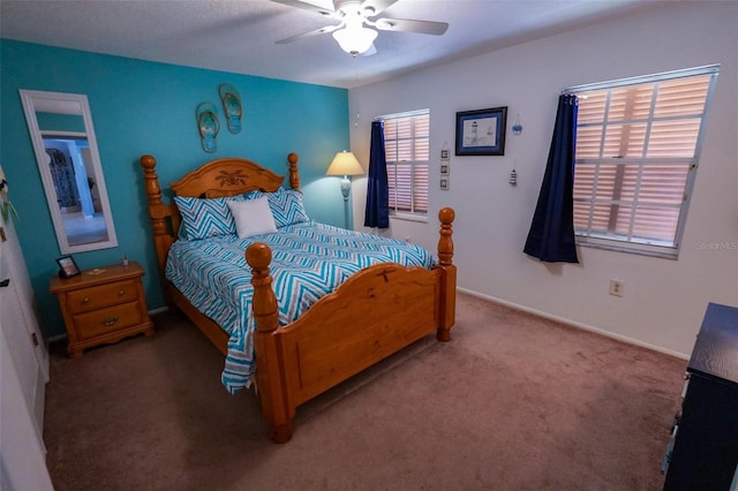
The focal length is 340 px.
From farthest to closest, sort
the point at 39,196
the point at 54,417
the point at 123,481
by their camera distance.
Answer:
the point at 39,196
the point at 54,417
the point at 123,481

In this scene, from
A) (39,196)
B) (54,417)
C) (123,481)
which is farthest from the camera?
(39,196)

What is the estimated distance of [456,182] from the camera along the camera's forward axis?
322cm

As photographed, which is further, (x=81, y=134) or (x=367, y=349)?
(x=81, y=134)

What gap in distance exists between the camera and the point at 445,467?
58.8 inches

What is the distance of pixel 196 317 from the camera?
7.85 feet

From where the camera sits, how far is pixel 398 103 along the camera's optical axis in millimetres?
3543

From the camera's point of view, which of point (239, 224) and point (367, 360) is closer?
point (367, 360)

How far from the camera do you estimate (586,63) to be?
229 centimetres

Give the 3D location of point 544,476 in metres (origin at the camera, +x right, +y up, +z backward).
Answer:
(0.75, -0.99, -1.44)

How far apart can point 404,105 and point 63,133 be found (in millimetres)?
2878

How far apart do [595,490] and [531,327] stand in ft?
4.52

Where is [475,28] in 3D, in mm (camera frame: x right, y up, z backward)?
(705, 1437, -2223)

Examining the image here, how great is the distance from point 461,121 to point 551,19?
40.3 inches

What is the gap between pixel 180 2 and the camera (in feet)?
5.88

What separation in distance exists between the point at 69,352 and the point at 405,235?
3063 millimetres

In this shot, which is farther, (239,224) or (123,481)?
(239,224)

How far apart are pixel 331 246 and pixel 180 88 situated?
1985mm

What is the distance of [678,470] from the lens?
1.05 m

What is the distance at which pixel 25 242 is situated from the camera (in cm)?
246

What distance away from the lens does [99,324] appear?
2451 millimetres

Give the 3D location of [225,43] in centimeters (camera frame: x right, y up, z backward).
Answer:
(-103, 145, -240)

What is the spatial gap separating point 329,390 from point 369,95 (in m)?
3.17
